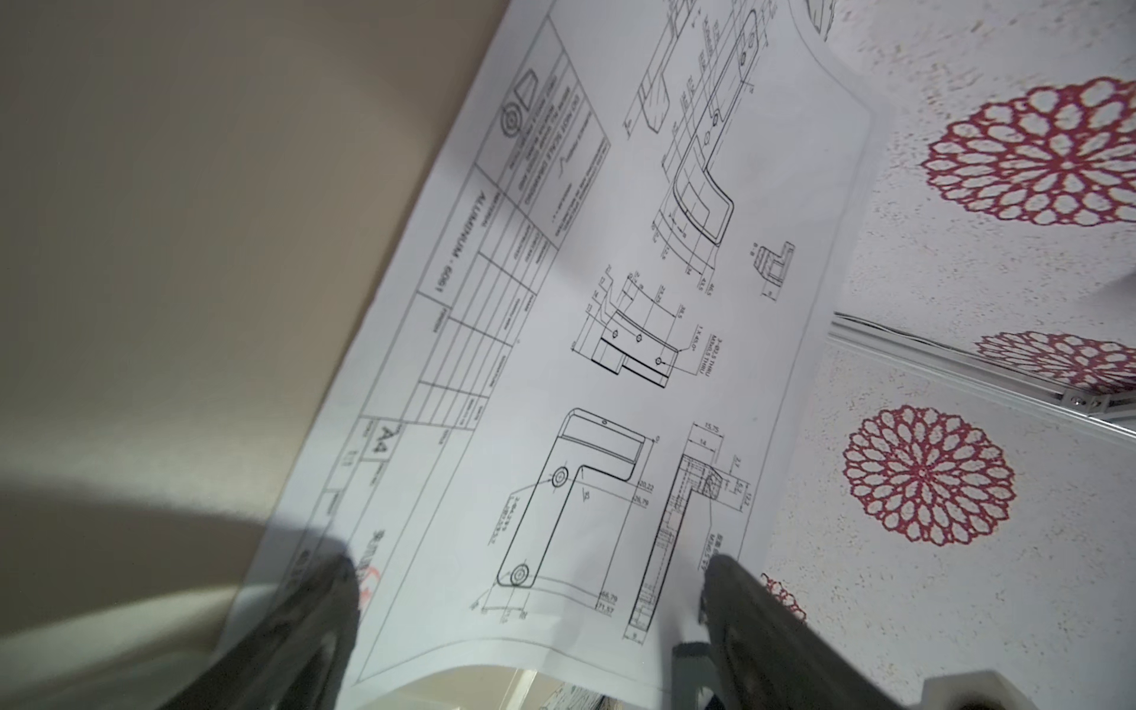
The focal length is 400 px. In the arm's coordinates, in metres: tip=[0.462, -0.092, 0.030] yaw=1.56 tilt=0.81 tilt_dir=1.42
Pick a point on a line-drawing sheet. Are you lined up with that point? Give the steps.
Line-drawing sheet: pixel (629, 336)
Going straight down, the gripper lands at: (449, 499)
Error right in the picture ≈ 0.083 m
Error up in the picture ≈ 0.017 m
Picture right, in the arm's axes = (cos(yaw), sin(yaw)) = (cos(1.56), sin(1.56)) = (0.011, 1.000)
Picture up, in the arm's axes = (-sin(yaw), cos(yaw)) = (-1.000, 0.011)
Move = error right × picture right + error up × picture up = 0.083 × (0.011, 1.000) + 0.017 × (-1.000, 0.011) = (-0.016, 0.083) m
Target = tip + move = (0.462, -0.092) + (-0.016, 0.083) = (0.446, -0.009) m
Length of the move = √((-0.016)² + 0.083²) = 0.085 m
Lined up (within 0.02 m)? 0.085 ≥ 0.02, so no
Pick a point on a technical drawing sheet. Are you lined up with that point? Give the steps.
Technical drawing sheet: pixel (550, 445)
Going straight down, the gripper lands at: (449, 499)
Error right in the picture ≈ 0.040 m
Error up in the picture ≈ -0.007 m (measured parallel to the ground, though from here the point appears above the landing spot)
Picture right, in the arm's axes = (cos(yaw), sin(yaw)) = (cos(1.56), sin(1.56)) = (0.011, 1.000)
Picture up, in the arm's axes = (-sin(yaw), cos(yaw)) = (-1.000, 0.011)
Move = error right × picture right + error up × picture up = 0.040 × (0.011, 1.000) + (-0.007) × (-1.000, 0.011) = (0.007, 0.040) m
Target = tip + move = (0.462, -0.092) + (0.007, 0.040) = (0.469, -0.052) m
Length of the move = √(0.007² + 0.040²) = 0.041 m
Lined up (within 0.02 m)? 0.041 ≥ 0.02, so no
